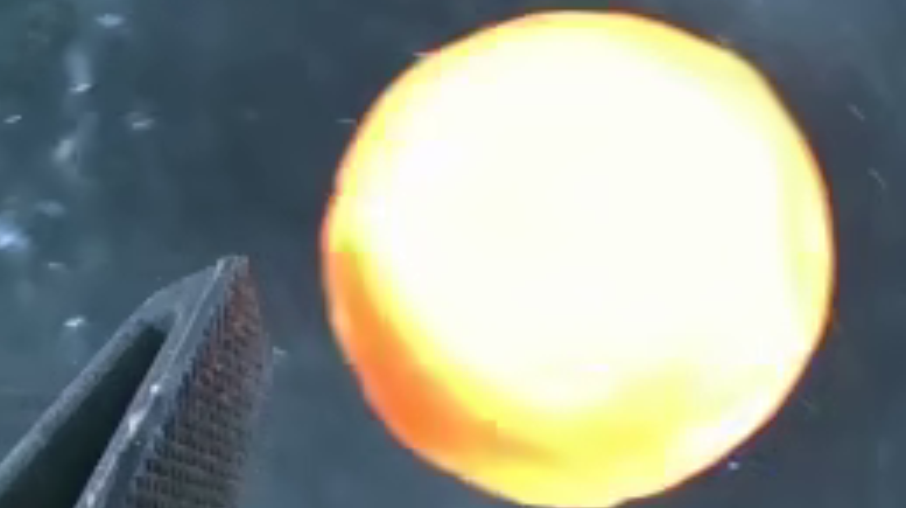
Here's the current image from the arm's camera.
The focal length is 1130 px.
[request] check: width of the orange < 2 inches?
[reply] Nope.
